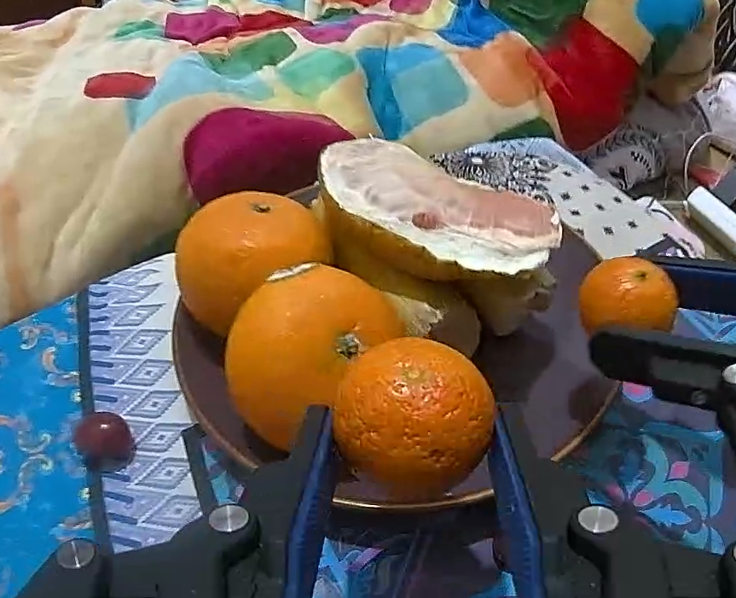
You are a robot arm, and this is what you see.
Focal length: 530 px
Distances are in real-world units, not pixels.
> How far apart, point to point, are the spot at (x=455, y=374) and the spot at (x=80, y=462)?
16.8cm.
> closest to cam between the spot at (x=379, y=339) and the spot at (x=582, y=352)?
The spot at (x=379, y=339).
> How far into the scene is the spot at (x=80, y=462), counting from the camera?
18.8cm.
